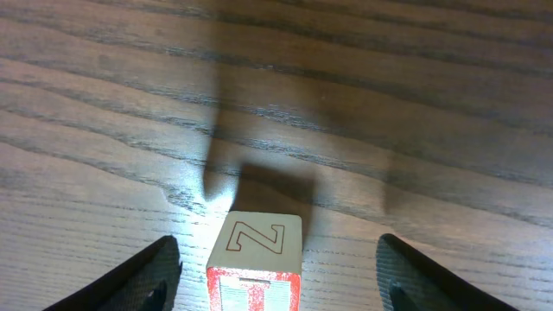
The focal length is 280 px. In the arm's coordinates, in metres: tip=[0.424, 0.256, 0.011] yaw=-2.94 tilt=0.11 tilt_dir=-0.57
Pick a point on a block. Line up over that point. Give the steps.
Block: pixel (254, 263)
Going straight down, the gripper lands at: (273, 257)
Gap right in the picture ≈ -0.005 m
Gap up in the picture ≈ 0.004 m
Picture right, in the arm's axes = (cos(yaw), sin(yaw)) = (cos(-2.94), sin(-2.94)) = (-0.980, -0.200)
Picture up, in the arm's axes = (-sin(yaw), cos(yaw)) = (0.200, -0.980)
Move = gap right × picture right + gap up × picture up = -0.005 × (-0.980, -0.200) + 0.004 × (0.200, -0.980) = (0.006, -0.003) m
New position = tip + move = (0.424, 0.256) + (0.006, -0.003) = (0.430, 0.253) m
Distance to move = √(0.006² + (-0.003)²) = 0.007 m
Lined up already (within 0.02 m)? 0.007 < 0.02, so yes
